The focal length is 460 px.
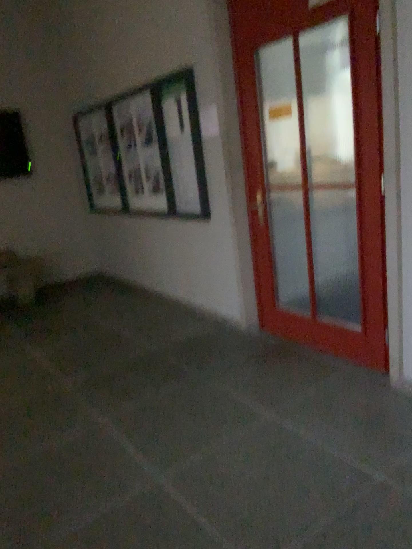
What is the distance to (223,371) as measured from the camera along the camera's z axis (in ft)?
10.0

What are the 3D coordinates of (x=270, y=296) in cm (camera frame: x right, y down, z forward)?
(48, 20, 342)

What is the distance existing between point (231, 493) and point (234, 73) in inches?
99.7

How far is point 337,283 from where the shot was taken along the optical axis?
112 inches

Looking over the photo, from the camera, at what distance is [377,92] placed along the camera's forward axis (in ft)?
7.56

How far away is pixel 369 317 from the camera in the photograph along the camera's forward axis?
2650 millimetres

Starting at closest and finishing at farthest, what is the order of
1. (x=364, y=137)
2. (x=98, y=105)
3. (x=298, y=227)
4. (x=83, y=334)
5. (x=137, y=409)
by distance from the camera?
1. (x=364, y=137)
2. (x=137, y=409)
3. (x=298, y=227)
4. (x=83, y=334)
5. (x=98, y=105)

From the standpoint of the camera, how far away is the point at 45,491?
2.12 metres

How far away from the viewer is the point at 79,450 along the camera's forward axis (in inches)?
93.9

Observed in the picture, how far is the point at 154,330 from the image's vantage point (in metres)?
3.97

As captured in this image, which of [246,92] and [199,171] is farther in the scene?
[199,171]

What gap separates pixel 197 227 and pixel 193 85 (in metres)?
1.10

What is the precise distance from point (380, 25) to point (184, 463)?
227 cm

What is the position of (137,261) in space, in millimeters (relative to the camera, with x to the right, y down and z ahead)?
(-730, -74, 4969)

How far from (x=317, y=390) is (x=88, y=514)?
1.40 metres

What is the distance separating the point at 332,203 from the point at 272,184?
0.59 meters

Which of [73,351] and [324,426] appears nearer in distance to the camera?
[324,426]

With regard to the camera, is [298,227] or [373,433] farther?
[298,227]

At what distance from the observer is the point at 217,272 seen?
3.76 meters

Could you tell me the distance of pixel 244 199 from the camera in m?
3.31

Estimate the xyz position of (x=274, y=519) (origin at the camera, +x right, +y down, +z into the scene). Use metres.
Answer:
(0.27, 0.97, 1.79)

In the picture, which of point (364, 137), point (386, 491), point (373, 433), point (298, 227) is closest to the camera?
point (386, 491)

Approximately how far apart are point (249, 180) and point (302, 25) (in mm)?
1024
